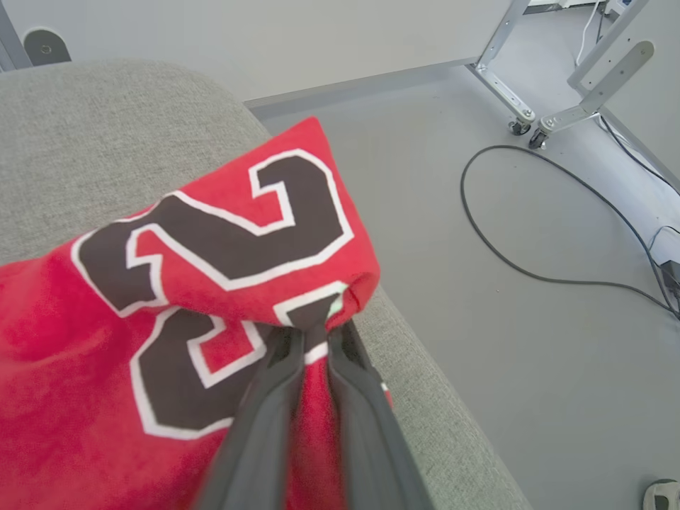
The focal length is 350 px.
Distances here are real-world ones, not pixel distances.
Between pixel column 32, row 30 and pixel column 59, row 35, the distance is 2.7 centimetres.
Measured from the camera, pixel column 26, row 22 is 32.4 centimetres away.
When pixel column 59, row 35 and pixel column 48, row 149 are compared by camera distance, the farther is pixel column 59, row 35.
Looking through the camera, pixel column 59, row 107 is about 21.0 centimetres away.
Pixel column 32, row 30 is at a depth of 33.4 centimetres.
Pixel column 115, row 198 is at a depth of 18.1 centimetres.
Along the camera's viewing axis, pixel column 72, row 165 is 18.7 centimetres out.
